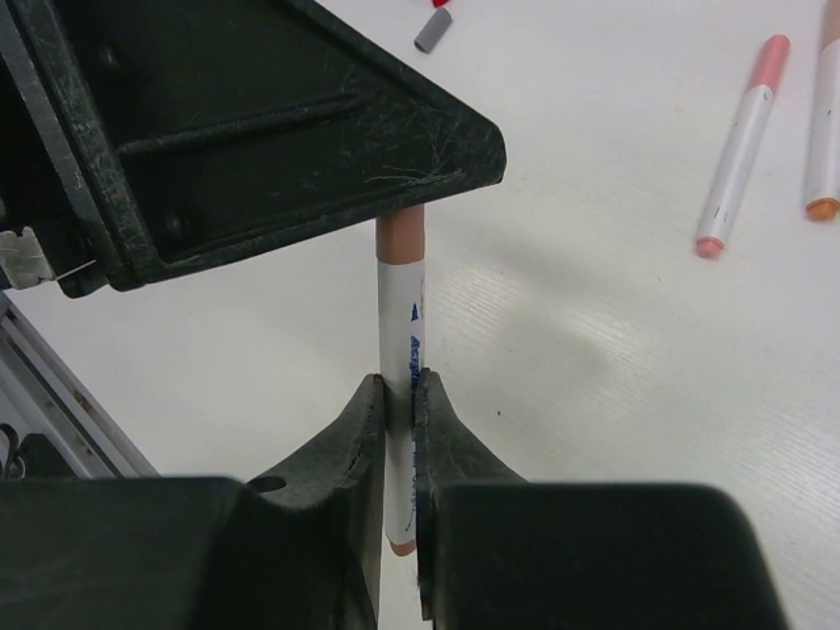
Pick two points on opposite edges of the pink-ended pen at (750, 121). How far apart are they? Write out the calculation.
Physical size ≈ 12.3 cm
Edge pixels: (705, 258), (779, 36)
Size in the image = √((779 − 705)² + (258 − 36)²) = 234 px
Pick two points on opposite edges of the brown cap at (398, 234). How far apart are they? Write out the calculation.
Physical size ≈ 1.2 cm
Edge pixels: (377, 234), (424, 234)
Size in the image = 424 − 377 = 47 px
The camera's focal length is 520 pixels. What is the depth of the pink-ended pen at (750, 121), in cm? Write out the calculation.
Distance = focal length × physical size ÷ size in the image = 520 × 12.3 ÷ 234 = 27.3 cm
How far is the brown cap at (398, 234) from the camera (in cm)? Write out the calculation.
Distance = focal length × physical size ÷ size in the image = 520 × 1.2 ÷ 47 = 13.3 cm
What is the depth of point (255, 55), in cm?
10.1
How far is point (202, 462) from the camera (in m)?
0.36
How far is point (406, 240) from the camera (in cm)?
12.6
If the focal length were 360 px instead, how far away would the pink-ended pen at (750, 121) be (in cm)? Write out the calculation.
Distance = focal length × physical size ÷ size in the image = 360 × 12.3 ÷ 234 = 18.9 cm
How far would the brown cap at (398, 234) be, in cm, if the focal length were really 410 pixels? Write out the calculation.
Distance = focal length × physical size ÷ size in the image = 410 × 1.2 ÷ 47 = 10.5 cm
